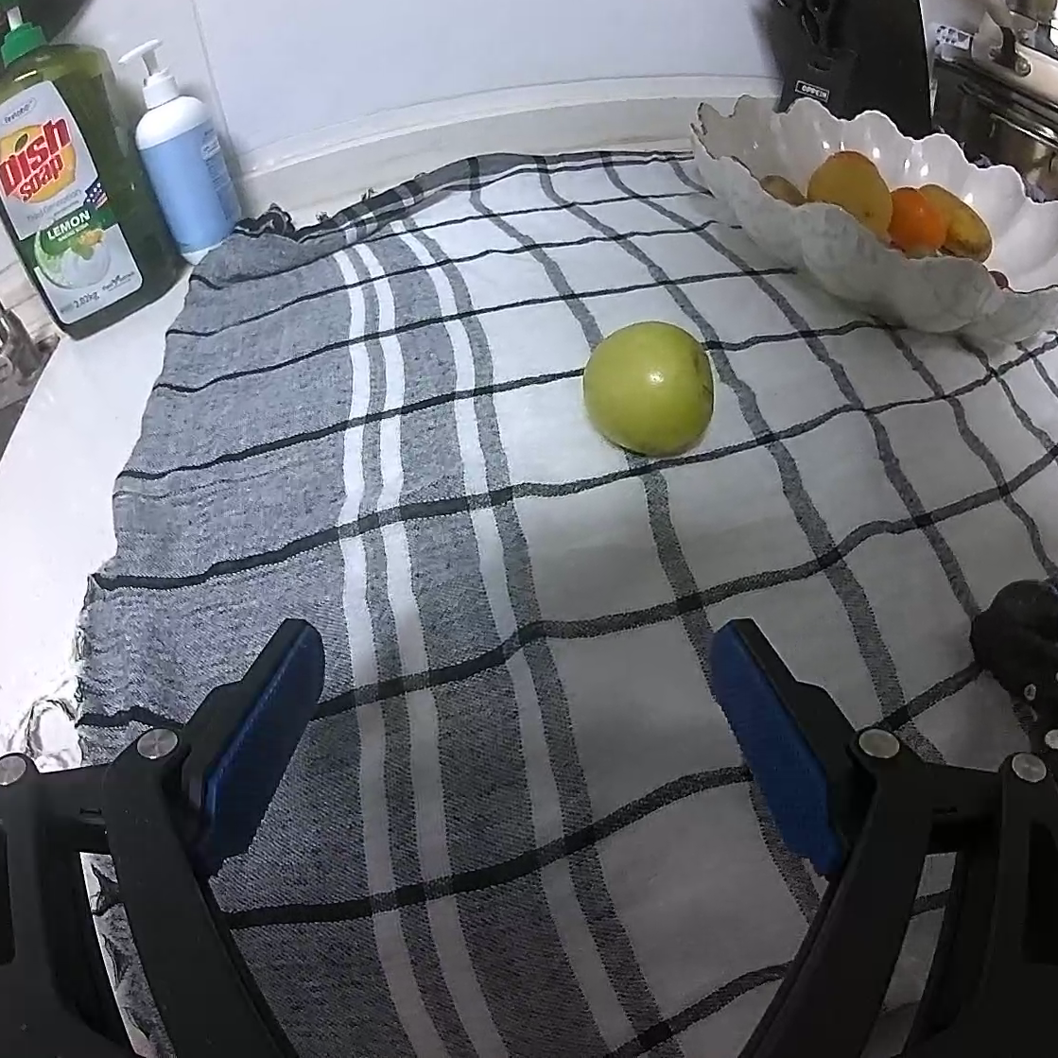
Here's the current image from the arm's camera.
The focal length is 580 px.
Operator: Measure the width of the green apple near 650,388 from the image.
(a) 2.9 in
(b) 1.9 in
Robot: (b)
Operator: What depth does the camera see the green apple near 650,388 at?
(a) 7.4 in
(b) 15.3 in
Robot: (a)
